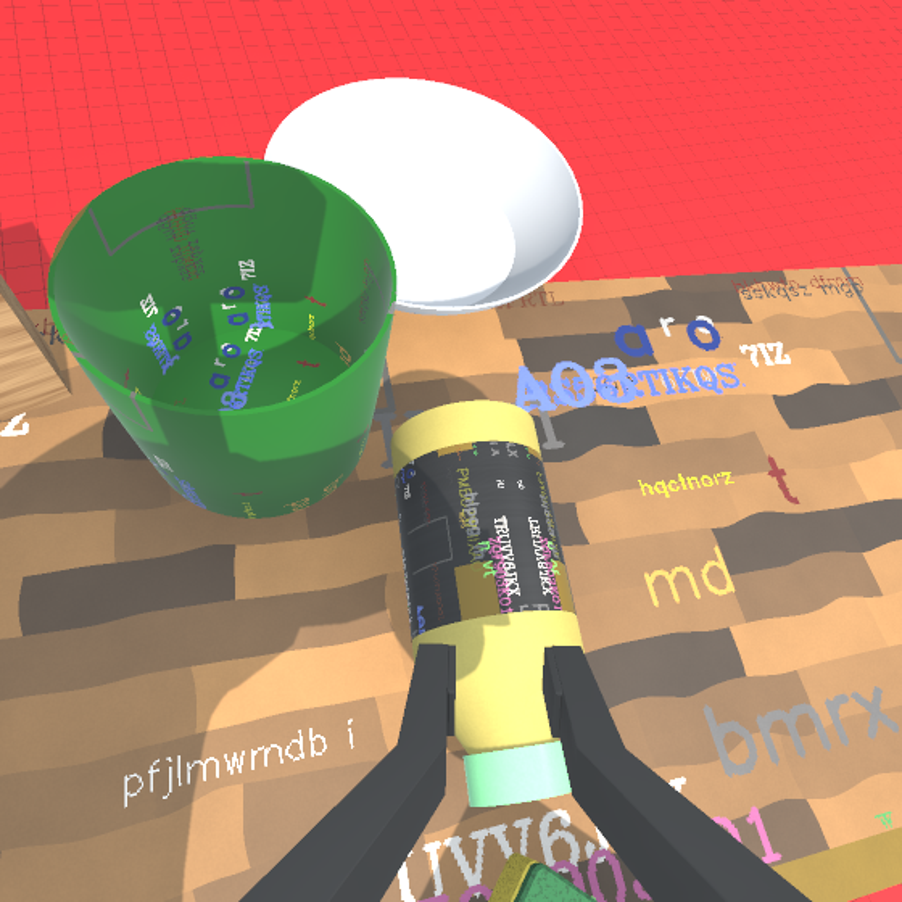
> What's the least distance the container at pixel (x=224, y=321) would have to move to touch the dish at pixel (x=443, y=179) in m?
0.006
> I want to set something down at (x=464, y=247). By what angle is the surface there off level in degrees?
0
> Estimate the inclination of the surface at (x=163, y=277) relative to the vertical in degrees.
3
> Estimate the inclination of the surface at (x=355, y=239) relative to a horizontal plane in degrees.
88
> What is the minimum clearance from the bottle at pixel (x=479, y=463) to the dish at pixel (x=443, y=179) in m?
0.052
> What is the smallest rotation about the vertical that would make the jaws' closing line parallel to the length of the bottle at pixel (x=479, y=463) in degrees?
81
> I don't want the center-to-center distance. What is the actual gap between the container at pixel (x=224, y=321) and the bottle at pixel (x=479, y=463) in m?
0.010
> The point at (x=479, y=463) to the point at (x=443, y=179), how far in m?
0.188
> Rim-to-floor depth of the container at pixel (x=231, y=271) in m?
0.080
